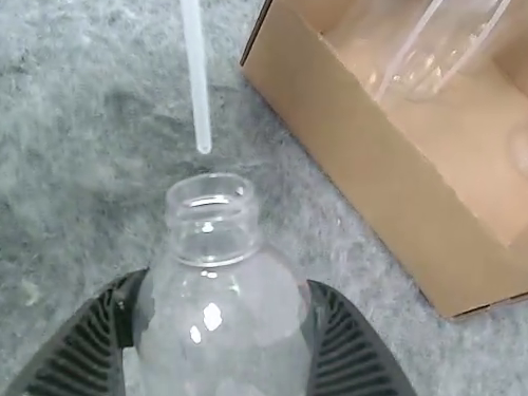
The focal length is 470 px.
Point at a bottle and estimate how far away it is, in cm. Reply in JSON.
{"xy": [224, 322], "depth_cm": 11.3}
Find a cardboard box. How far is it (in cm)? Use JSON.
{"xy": [427, 170], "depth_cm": 18.2}
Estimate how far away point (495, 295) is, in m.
0.182
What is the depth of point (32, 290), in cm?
17.0
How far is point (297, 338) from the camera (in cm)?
11.6
